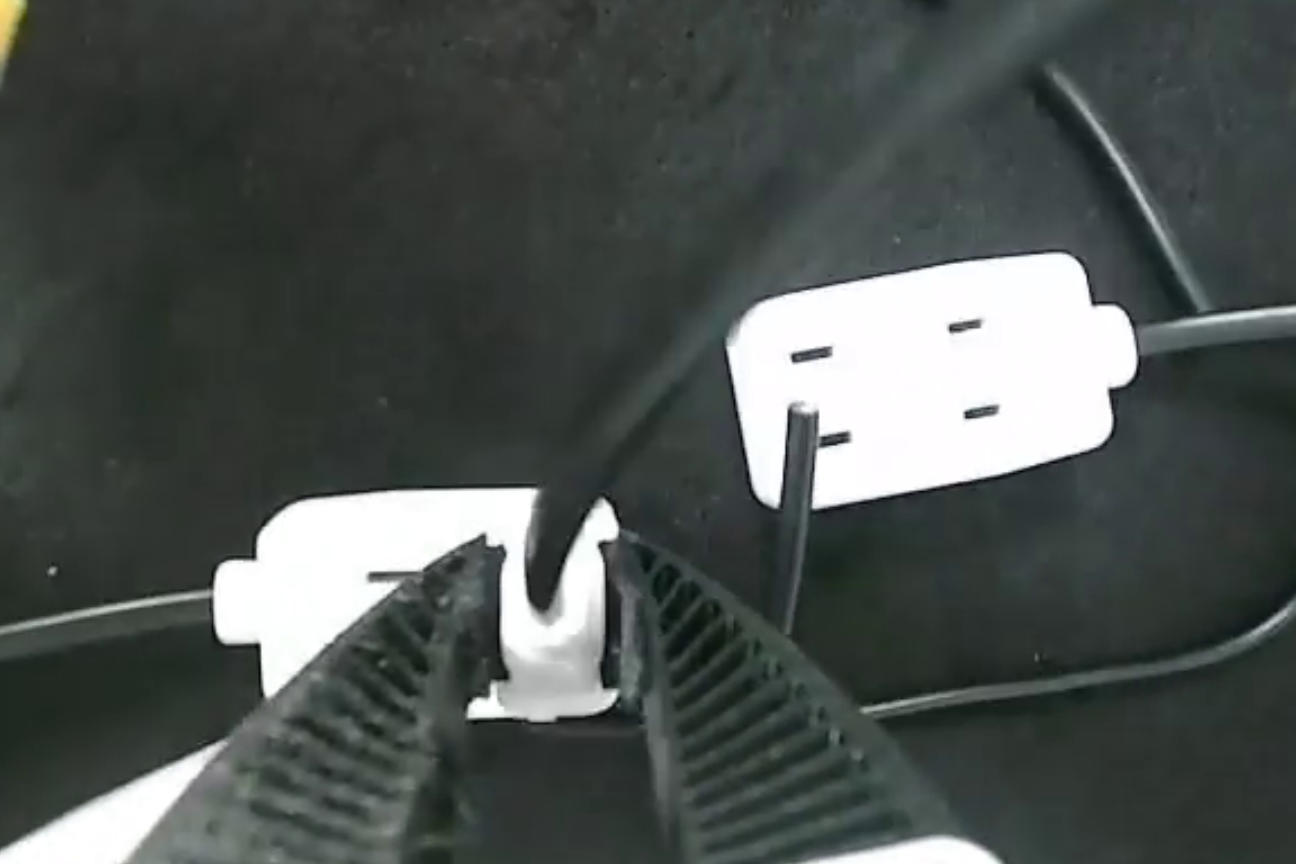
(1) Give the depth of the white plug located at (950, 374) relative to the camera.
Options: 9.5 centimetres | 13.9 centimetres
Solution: 13.9 centimetres
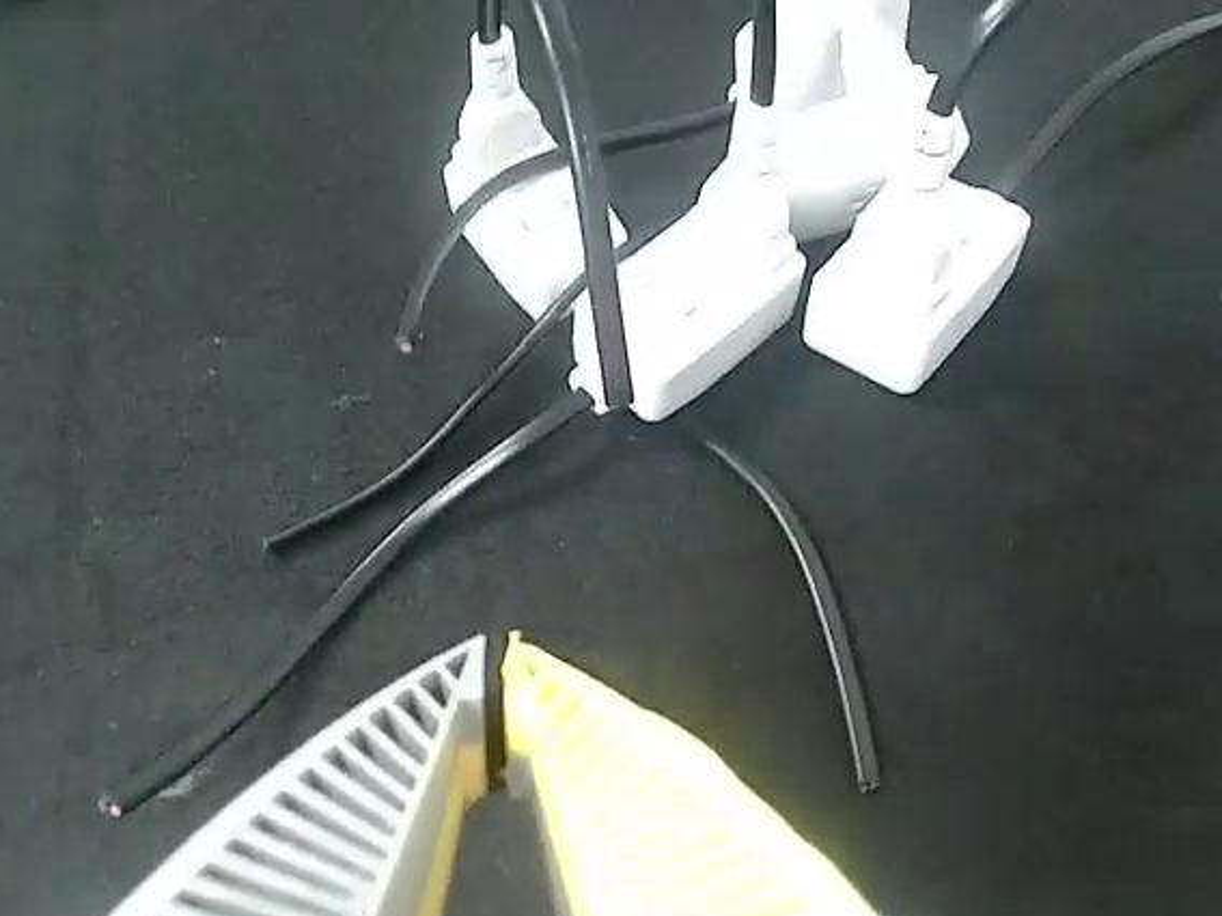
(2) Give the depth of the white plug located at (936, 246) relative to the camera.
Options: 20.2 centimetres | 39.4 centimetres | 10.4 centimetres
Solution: 20.2 centimetres
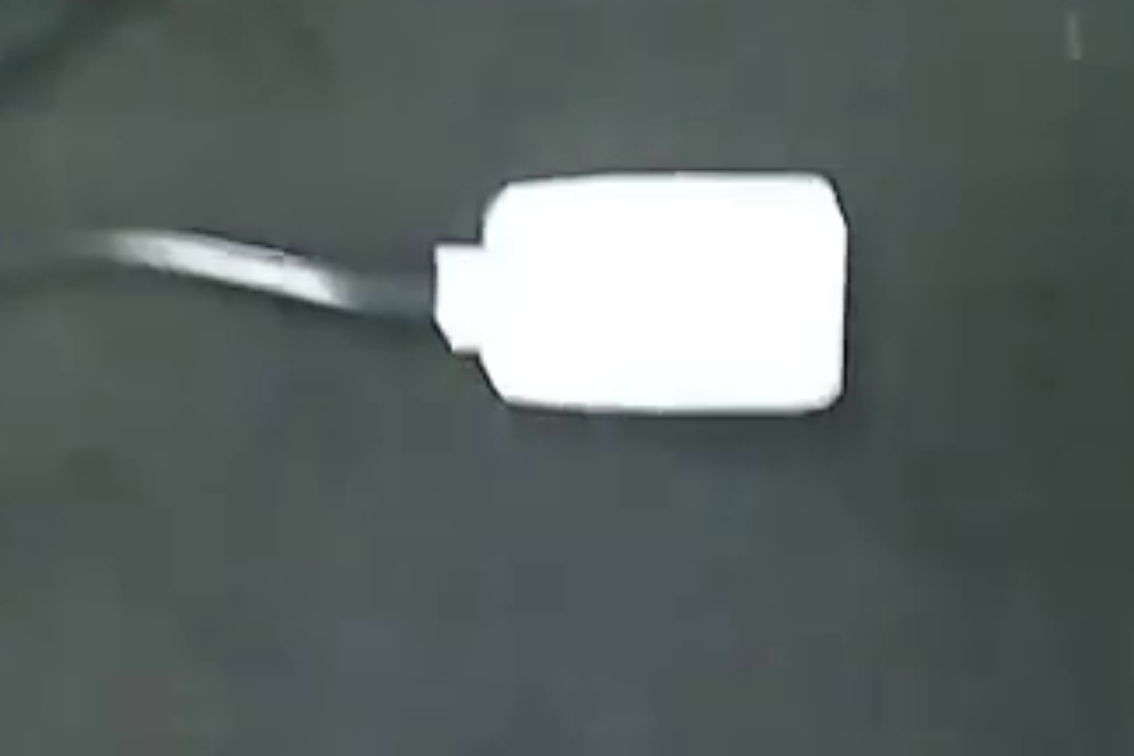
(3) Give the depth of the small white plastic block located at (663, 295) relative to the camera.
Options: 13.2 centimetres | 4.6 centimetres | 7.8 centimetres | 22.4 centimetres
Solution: 22.4 centimetres
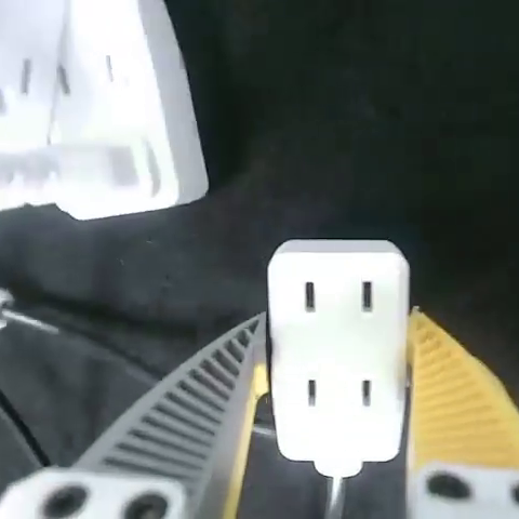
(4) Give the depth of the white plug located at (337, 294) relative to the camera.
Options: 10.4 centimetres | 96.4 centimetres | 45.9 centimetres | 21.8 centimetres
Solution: 10.4 centimetres
